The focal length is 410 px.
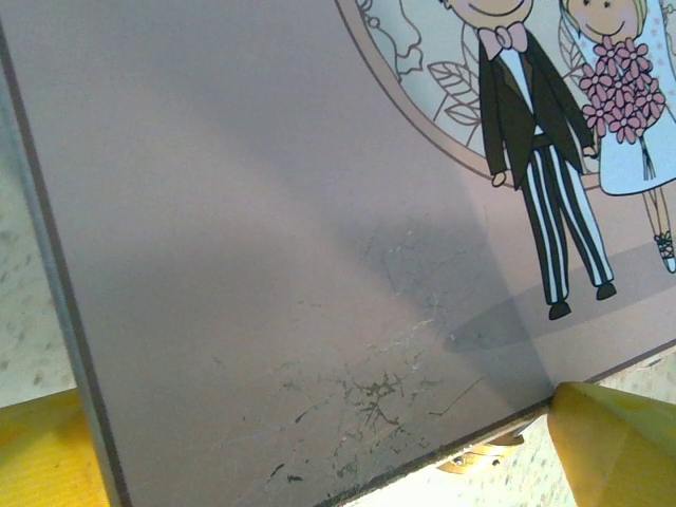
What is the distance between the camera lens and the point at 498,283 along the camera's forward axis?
0.291 ft

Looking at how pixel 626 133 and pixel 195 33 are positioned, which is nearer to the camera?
pixel 195 33

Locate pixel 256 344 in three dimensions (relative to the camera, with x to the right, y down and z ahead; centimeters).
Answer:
(-1.5, 1.6, 7.4)

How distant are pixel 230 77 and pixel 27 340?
0.386ft

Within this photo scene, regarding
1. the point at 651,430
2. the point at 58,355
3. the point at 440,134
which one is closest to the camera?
the point at 651,430

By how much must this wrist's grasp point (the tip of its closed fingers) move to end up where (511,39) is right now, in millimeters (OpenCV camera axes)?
(39, -84, 2)

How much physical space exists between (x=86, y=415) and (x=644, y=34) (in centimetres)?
15.4

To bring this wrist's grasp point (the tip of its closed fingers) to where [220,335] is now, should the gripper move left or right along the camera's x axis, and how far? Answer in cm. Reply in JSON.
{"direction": "left", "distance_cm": 2.2}

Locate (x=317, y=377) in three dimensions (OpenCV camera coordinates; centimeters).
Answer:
(-0.4, 2.3, 7.7)

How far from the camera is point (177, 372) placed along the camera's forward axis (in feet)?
0.230

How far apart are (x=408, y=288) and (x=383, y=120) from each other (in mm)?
34

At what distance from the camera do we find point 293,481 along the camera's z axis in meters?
0.075

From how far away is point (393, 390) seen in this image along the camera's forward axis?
81mm

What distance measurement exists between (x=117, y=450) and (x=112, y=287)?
2.7 cm

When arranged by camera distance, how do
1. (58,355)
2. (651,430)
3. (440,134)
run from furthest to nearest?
(58,355) → (440,134) → (651,430)

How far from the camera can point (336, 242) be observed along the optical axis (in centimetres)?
7.9

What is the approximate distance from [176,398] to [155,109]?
0.050 m

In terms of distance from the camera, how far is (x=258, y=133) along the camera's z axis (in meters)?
0.076

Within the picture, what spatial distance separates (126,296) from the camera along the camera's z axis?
0.068 meters

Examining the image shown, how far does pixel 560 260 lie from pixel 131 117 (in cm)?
9.3

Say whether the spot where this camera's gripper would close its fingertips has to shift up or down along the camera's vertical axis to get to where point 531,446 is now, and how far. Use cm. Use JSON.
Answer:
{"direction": "down", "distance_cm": 5.5}

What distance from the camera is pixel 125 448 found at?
0.067m

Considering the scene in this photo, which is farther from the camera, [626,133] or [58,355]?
[58,355]

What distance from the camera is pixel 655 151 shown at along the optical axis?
10.6cm

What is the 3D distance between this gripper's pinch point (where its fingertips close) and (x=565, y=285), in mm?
58

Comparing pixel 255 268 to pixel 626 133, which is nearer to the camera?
pixel 255 268

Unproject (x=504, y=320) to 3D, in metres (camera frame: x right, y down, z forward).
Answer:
(0.036, 0.015, 0.089)
